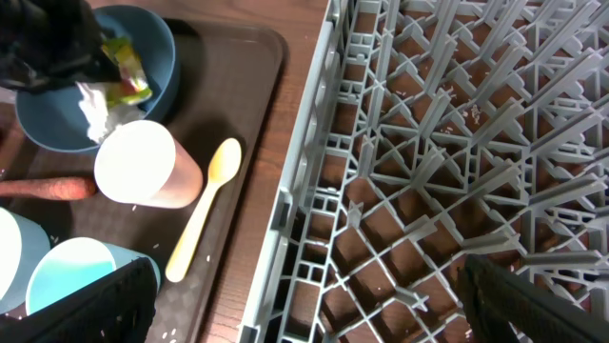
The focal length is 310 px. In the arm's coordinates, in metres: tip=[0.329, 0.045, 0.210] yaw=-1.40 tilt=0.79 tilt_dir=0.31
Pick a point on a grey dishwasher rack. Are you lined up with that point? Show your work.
Grey dishwasher rack: at (457, 143)
Where the gripper would land if it went straight down: (332, 284)
Gap right in the picture ≈ 0.130 m
Gap up in the picture ≈ 0.134 m
Picture right, in the arm's axes = (cos(yaw), sin(yaw)) = (cos(-1.40), sin(-1.40)) = (0.170, -0.985)
Picture up, in the arm's axes = (-sin(yaw), cos(yaw)) = (0.985, 0.170)
Move = gap right × picture right + gap up × picture up = 0.130 × (0.170, -0.985) + 0.134 × (0.985, 0.170) = (0.154, -0.105) m
Goal = tip + move = (0.329, 0.045) + (0.154, -0.105) = (0.483, -0.060) m
Distance to move = √(0.154² + (-0.105)²) = 0.186 m
Lined up (within 0.02 m)? 0.186 ≥ 0.02, so no
